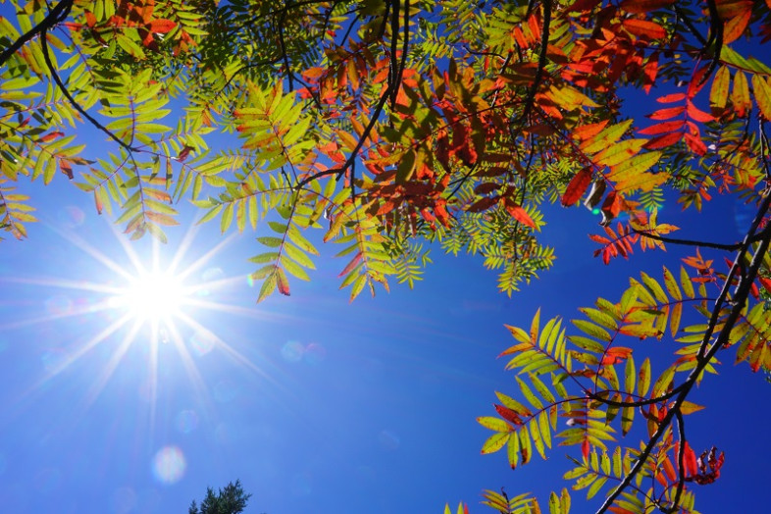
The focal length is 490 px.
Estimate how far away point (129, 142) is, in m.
0.717
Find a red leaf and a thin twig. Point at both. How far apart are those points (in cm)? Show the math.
Red leaf: pixel (663, 128), depth ≈ 60.0 cm
Thin twig: pixel (692, 241), depth ≈ 59.0 cm
Gap in the image plane ≈ 14.2 cm
Depth gap = 60.0 - 59.0 = 1.0 cm
Total distance = √(gap in the image plane² + depth gap²) = √(14.2² + 1.0²) = 14.2 cm
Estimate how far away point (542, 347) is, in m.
0.741
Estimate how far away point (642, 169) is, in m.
0.585
